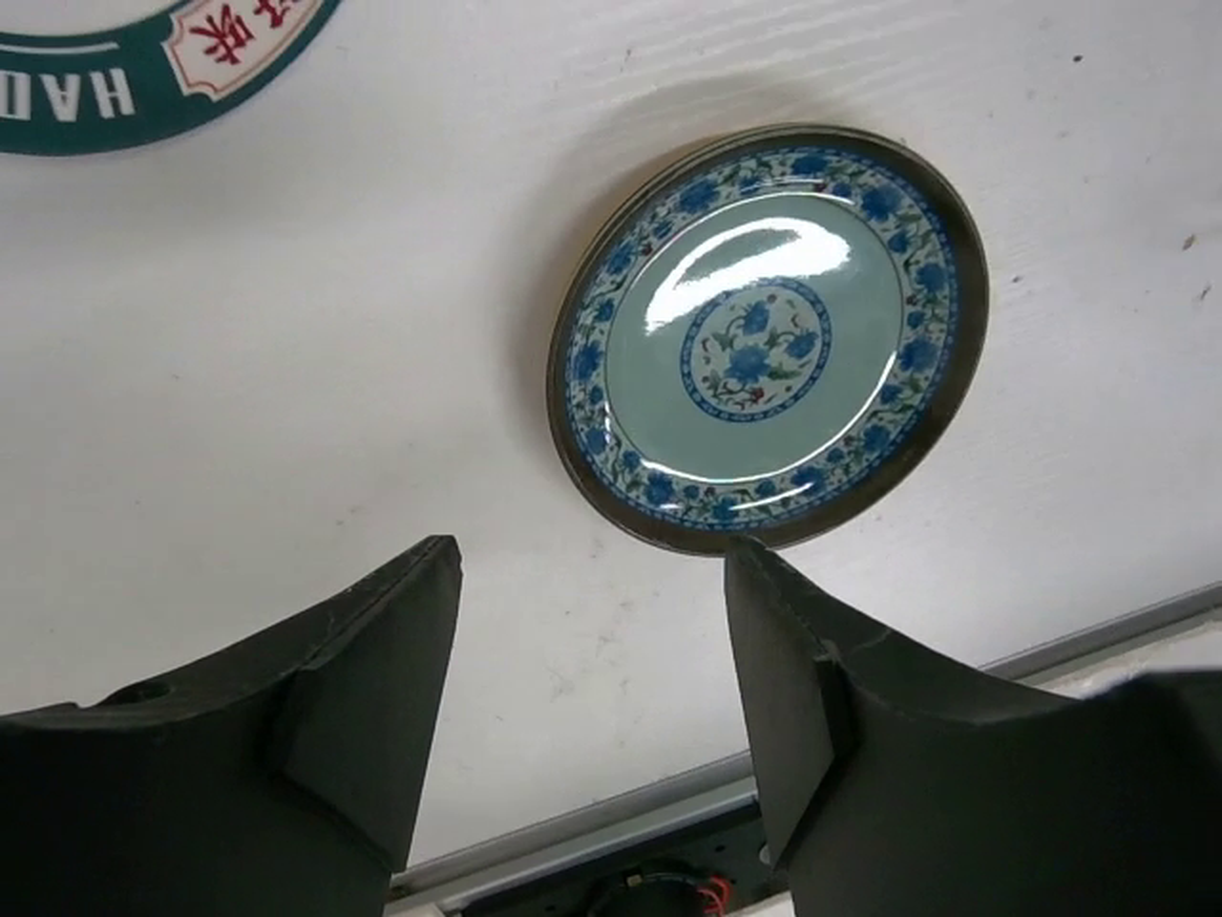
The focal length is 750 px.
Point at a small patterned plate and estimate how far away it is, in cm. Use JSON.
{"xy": [770, 339], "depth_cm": 25.1}
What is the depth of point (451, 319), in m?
0.235
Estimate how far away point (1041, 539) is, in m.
0.347
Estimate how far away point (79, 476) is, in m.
0.237
